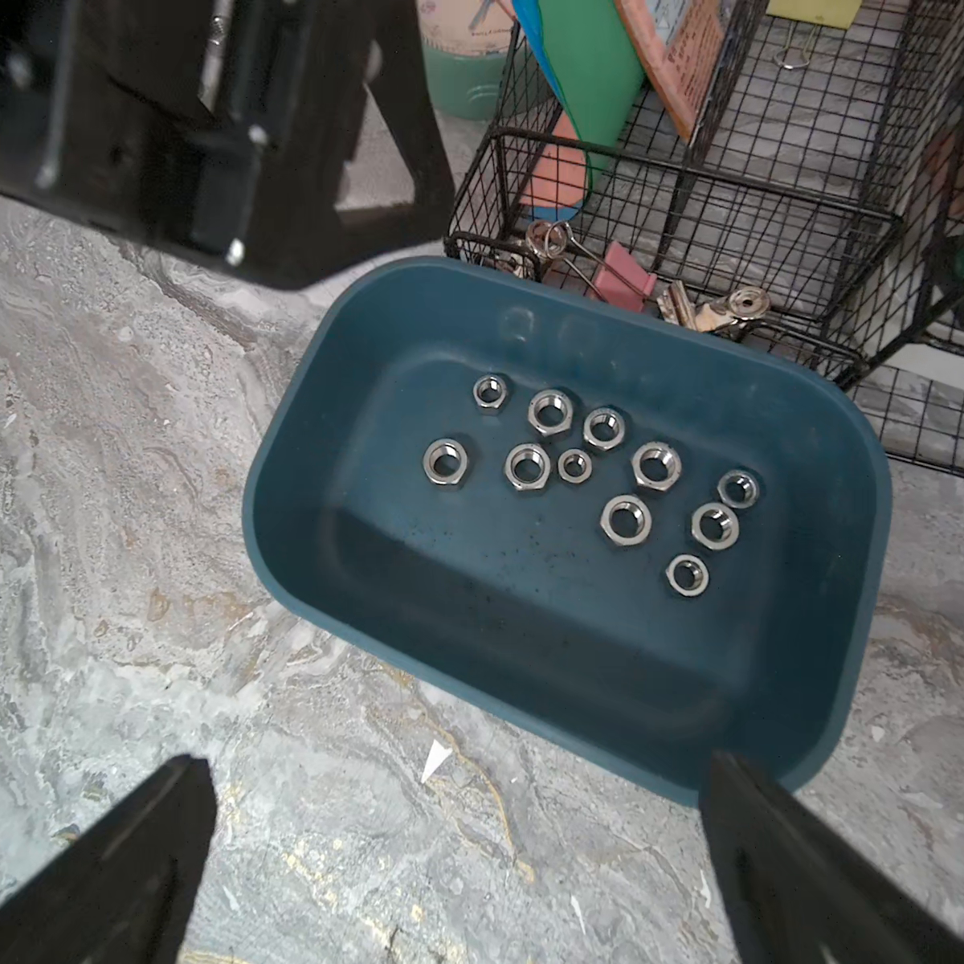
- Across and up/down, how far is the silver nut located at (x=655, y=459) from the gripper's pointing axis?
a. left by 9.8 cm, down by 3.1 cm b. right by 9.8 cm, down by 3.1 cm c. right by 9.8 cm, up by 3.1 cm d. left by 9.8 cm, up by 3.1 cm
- b.
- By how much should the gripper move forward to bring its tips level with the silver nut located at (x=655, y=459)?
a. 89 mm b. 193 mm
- b.
